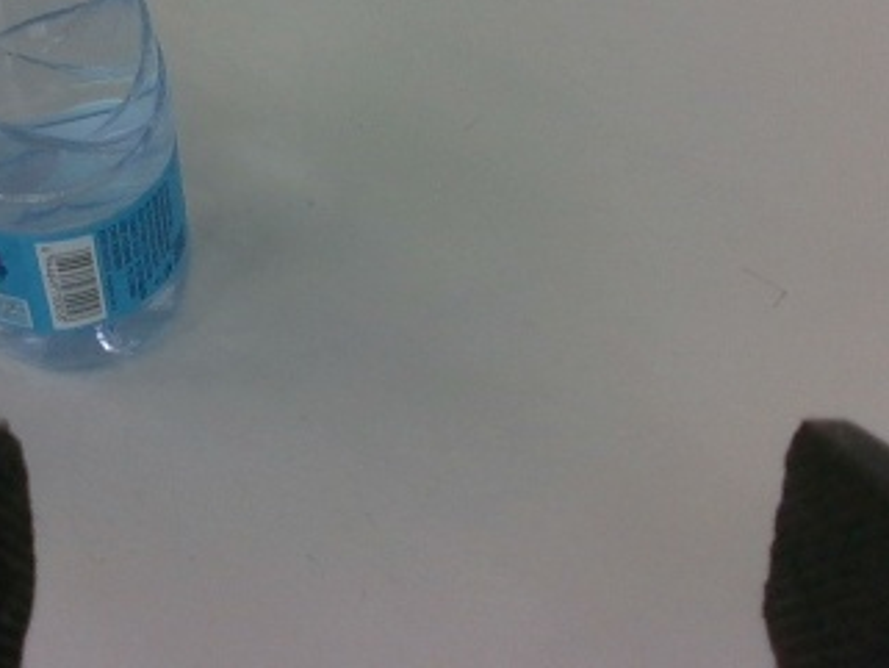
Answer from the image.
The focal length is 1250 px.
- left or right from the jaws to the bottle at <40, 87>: left
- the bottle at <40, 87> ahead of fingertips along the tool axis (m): 0.170
